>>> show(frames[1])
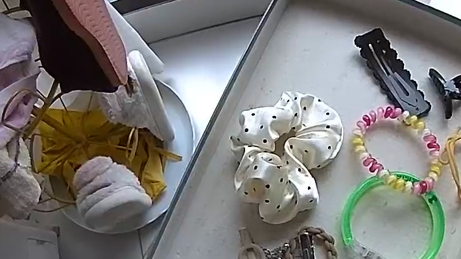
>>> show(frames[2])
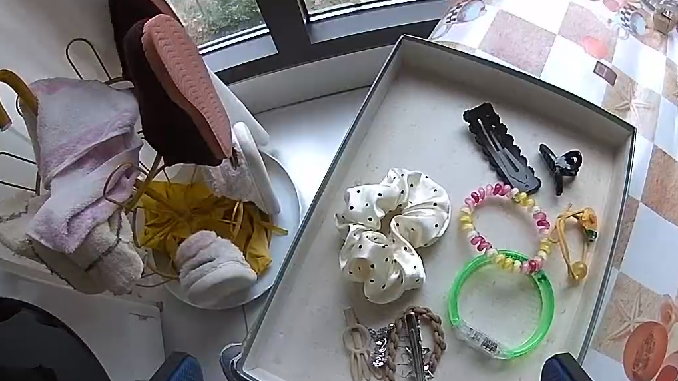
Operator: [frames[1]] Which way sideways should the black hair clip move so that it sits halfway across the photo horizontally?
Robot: left
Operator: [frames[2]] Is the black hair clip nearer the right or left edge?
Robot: right
